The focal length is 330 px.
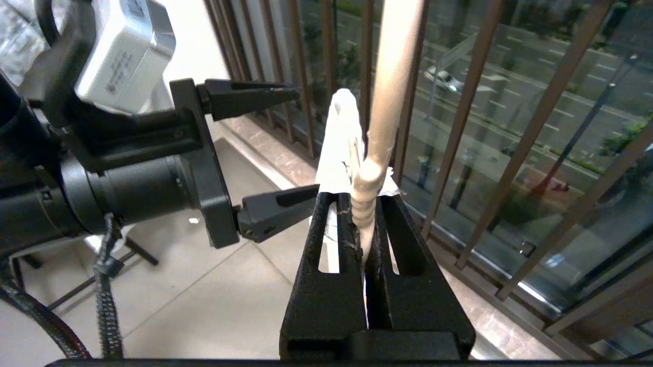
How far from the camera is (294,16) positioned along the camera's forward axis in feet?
2.880

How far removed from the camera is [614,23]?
416 mm

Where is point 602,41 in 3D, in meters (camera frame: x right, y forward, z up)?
(0.367, 0.435, 0.195)

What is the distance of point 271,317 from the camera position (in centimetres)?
126.7

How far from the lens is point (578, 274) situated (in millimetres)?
698

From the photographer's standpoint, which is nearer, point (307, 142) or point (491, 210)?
point (491, 210)

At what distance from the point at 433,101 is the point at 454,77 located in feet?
0.271

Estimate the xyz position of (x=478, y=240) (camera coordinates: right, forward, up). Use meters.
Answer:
(0.395, 0.859, -0.137)

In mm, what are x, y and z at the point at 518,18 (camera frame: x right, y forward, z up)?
(288, 494, 255)

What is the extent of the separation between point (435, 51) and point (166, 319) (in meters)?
1.351

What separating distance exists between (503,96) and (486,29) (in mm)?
122

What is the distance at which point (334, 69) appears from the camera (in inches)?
35.55

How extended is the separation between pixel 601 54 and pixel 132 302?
5.465 ft

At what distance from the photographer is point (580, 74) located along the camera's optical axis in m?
0.477

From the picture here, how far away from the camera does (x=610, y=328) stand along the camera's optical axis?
27.54 inches

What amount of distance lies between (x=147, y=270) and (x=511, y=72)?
5.100 ft

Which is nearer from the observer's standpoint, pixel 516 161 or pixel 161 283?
pixel 516 161

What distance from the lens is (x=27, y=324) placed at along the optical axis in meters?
1.341

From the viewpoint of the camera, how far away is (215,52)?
4.670 feet

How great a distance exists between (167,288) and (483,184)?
1299mm

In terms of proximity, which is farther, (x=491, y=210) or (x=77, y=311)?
(x=77, y=311)
